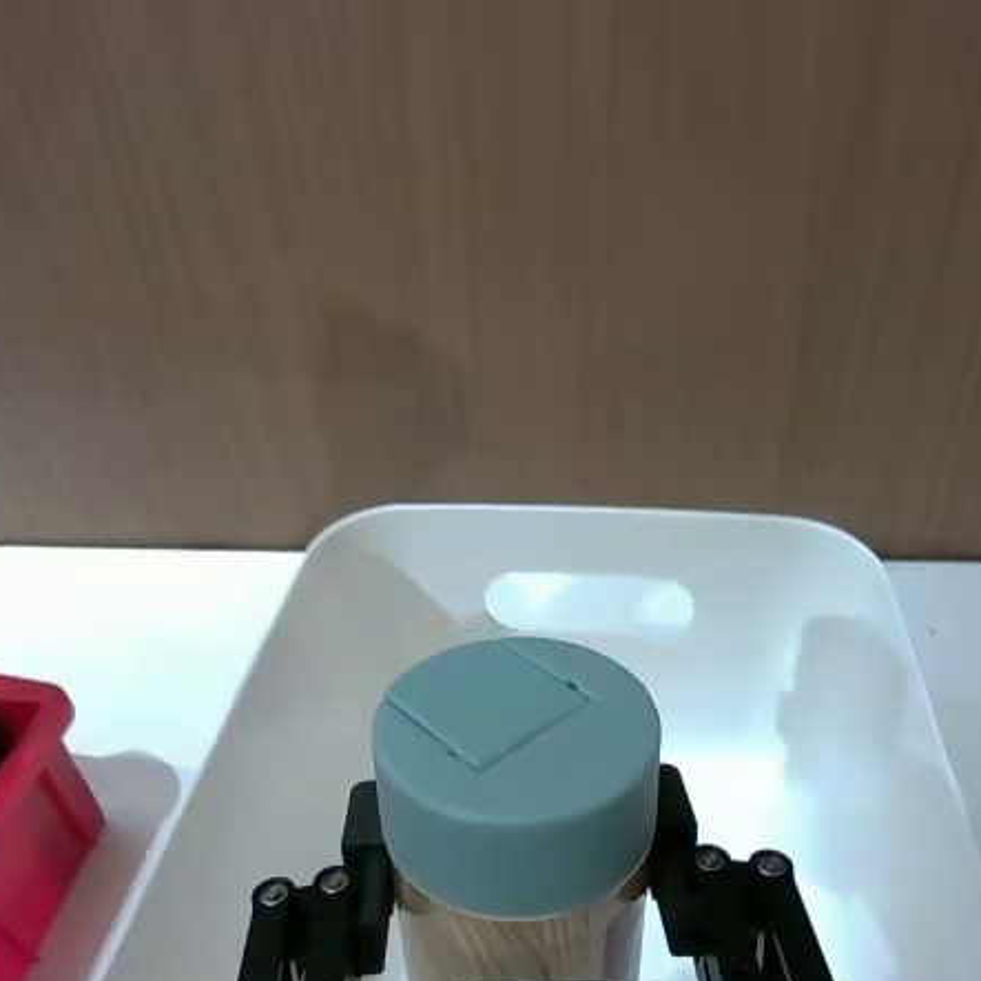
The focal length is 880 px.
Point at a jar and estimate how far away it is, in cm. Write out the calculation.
Pixel: (512, 742)
Edge pixels: (381, 827), (657, 803)
Span in the image = √((657 - 381)² + (827 - 803)²) = 277 px
Physical span ≈ 4.3 cm
Distance from the camera = focal length × physical span / span in the image = 880 × 4.3 / 277 = 13.7 cm
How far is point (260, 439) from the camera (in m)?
0.455
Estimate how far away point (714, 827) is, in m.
0.338
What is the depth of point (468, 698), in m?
0.141
